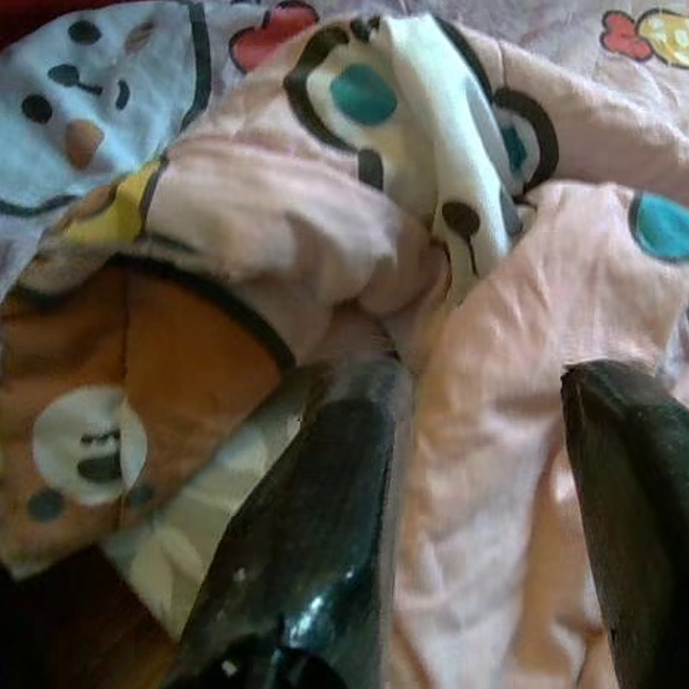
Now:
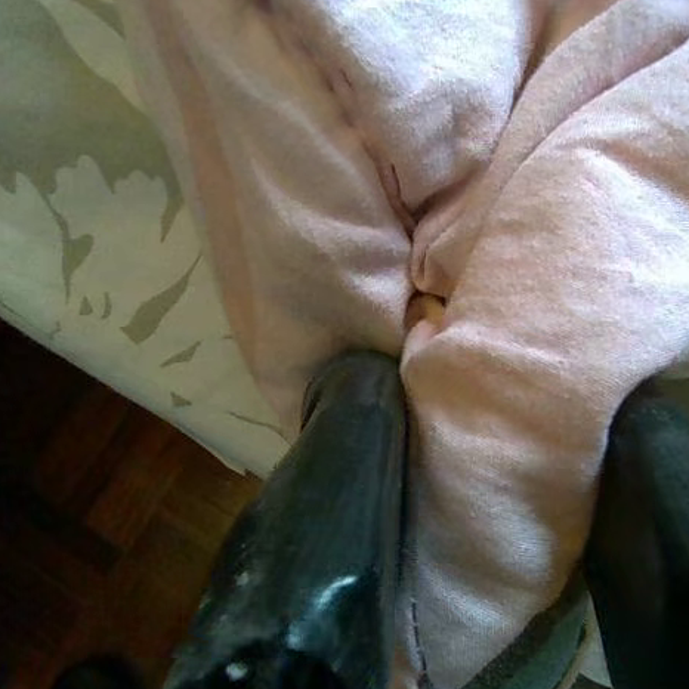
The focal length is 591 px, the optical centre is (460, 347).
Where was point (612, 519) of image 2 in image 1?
on the gripper
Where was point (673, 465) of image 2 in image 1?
on the gripper
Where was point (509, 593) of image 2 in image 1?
out of view
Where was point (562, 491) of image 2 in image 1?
out of view
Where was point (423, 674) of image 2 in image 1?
out of view
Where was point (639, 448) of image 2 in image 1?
on the gripper
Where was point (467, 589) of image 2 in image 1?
out of view
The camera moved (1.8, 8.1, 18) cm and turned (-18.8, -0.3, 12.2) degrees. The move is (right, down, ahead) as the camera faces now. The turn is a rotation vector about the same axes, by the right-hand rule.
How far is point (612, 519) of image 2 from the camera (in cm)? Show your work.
Same point in image 1: it moves with the camera, so can't triangulate
Depth by eye ≈ 7.2 cm
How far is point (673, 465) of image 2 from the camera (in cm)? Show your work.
Same point in image 1: it moves with the camera, so can't triangulate
Depth by eye ≈ 6.4 cm
